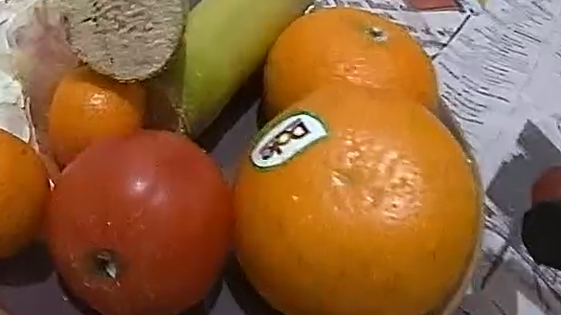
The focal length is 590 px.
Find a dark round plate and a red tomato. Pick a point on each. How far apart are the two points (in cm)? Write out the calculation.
Dark round plate: pixel (17, 291), depth ≈ 14.5 cm
Red tomato: pixel (140, 213), depth ≈ 13.1 cm
Difference in the image plane ≈ 4.0 cm
Depth difference = 14.5 − 13.1 = 1.4 cm
Distance = √(difference in the image plane² + depth difference²) = √(4.0² + 1.4²) = 4.2 cm
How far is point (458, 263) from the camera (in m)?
0.143
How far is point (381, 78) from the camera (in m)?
0.182
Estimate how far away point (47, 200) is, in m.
0.140
